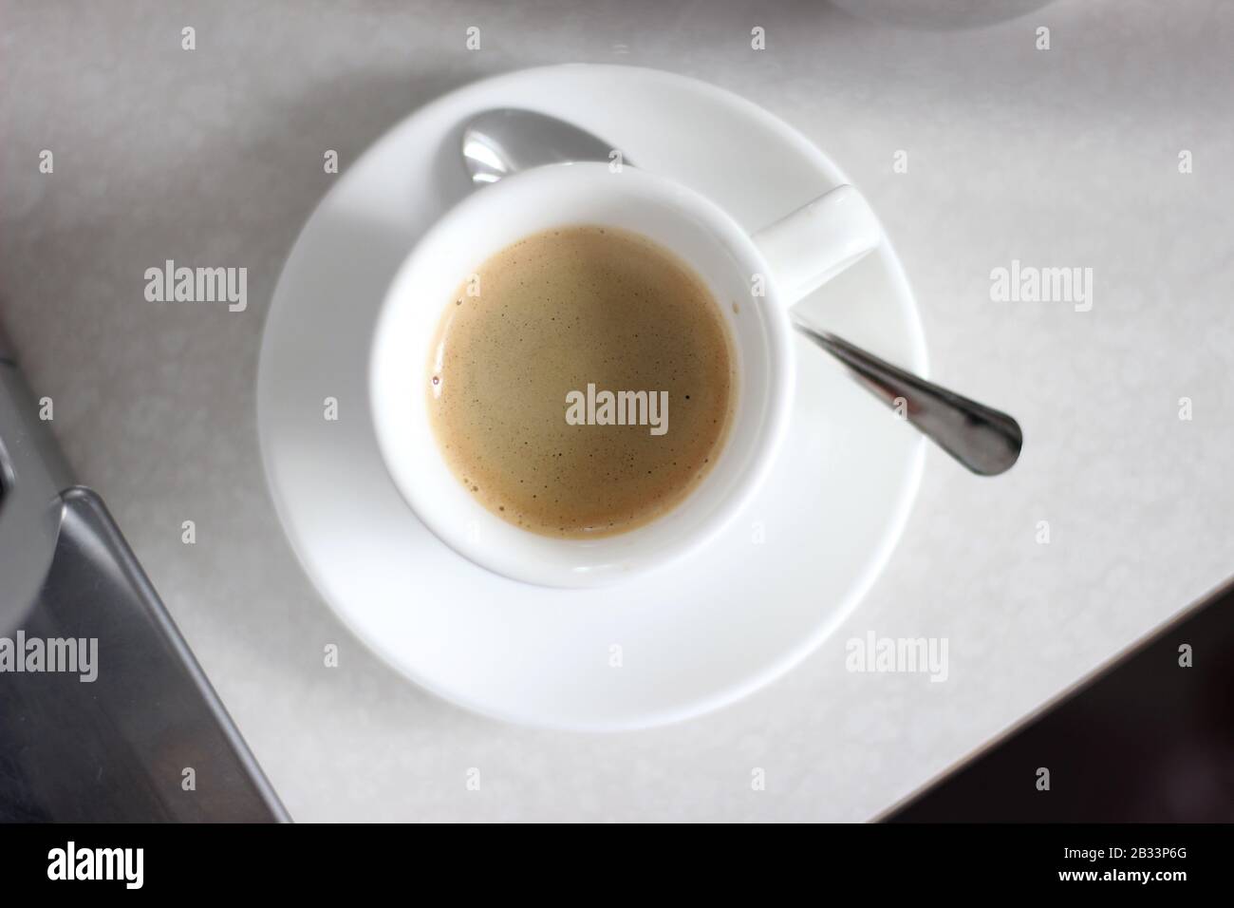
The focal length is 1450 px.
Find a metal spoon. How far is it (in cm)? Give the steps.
Pixel: (888, 381)
Edges: (477, 119), (1011, 460)
Size in the image = √((1011 - 477)² + (460 - 119)²) = 634 px
Real size ≈ 11.1 cm
Depth = focal length × real size / size in the image = 1450 × 11.1 / 634 = 25.4 cm
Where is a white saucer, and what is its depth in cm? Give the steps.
Pixel: (648, 614)
Edges: (308, 224), (831, 629)
Size in the image = √((831 - 308)² + (629 - 224)²) = 661 px
Real size ≈ 11.7 cm
Depth = focal length × real size / size in the image = 1450 × 11.7 / 661 = 25.7 cm
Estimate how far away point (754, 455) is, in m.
0.235
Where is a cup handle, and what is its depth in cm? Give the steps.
Pixel: (818, 241)
Edges: (770, 275), (869, 206)
Size in the image = √((869 - 770)² + (275 - 206)²) = 121 px
Real size ≈ 1.9 cm
Depth = focal length × real size / size in the image = 1450 × 1.9 / 121 = 22.8 cm
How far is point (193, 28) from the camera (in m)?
0.283
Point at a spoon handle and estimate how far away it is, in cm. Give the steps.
Pixel: (932, 407)
Edges: (794, 324), (1013, 460)
Size in the image = √((1013 - 794)² + (460 - 324)²) = 258 px
Real size ≈ 4.5 cm
Depth = focal length × real size / size in the image = 1450 × 4.5 / 258 = 25.3 cm
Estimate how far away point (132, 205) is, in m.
0.284
